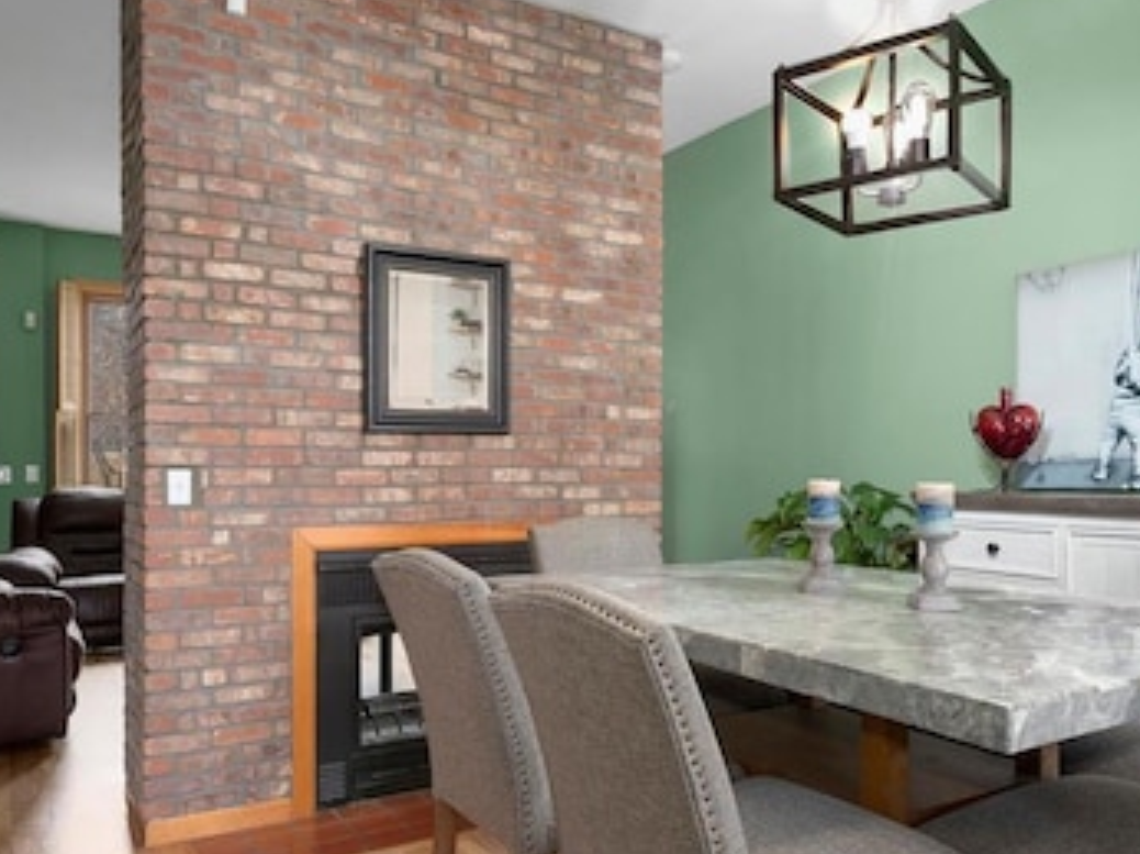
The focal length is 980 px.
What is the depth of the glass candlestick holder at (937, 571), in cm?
190.9
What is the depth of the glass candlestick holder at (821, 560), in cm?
228.1
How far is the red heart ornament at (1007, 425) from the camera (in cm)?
335.2
